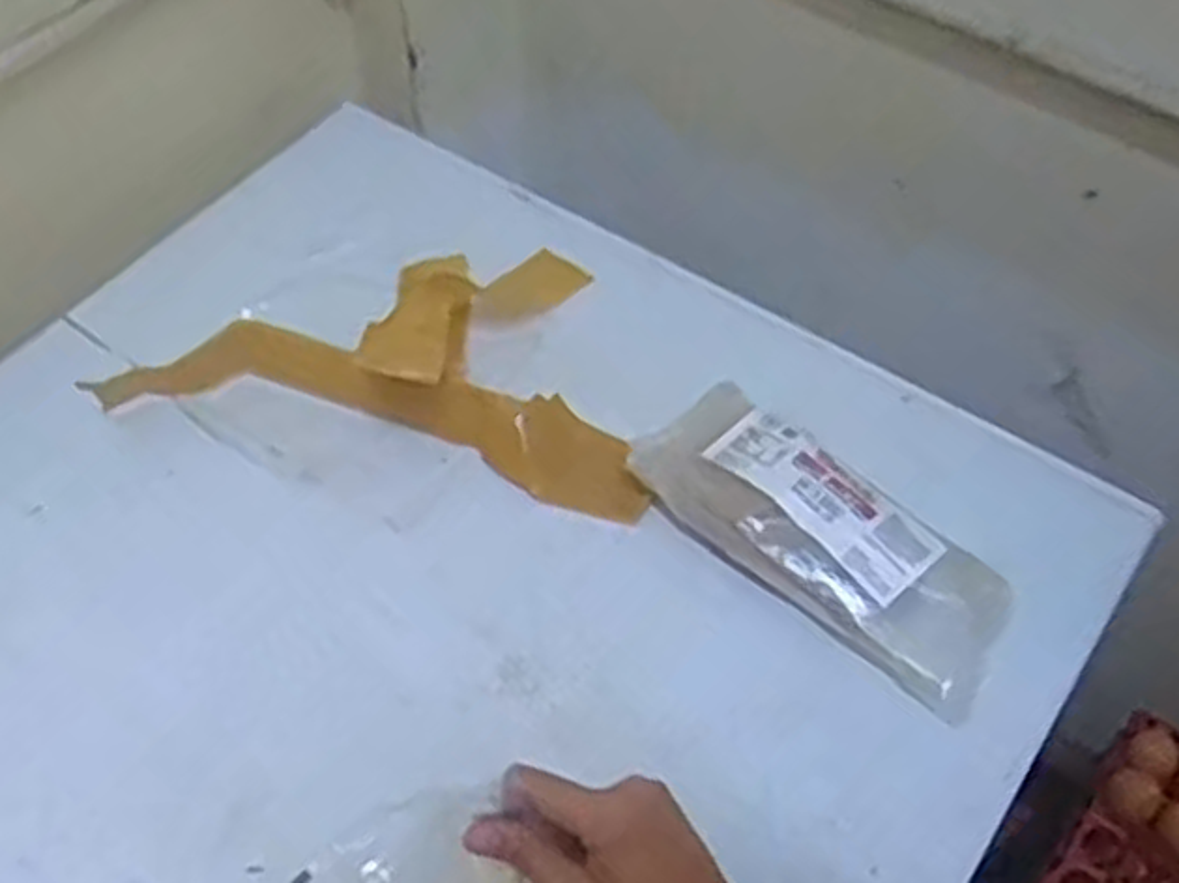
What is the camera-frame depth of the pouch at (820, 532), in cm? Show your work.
Edge pixels: (641, 437), (980, 684)
True size across the view: about 23.8 cm
Size in the image = sqrt((980 - 641)^2 + (684 - 437)^2) = 419 px
Focal length: about 1220 px
Distance = focal length * true size / size in the image = 1220 * 23.8 / 419 = 69.3 cm
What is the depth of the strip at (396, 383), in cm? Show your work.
Edge pixels: (75, 383), (648, 507)
True size across the view: about 37.1 cm
Size in the image = sqrt((648 - 75)^2 + (507 - 383)^2) = 586 px
Distance = focal length * true size / size in the image = 1220 * 37.1 / 586 = 77.2 cm
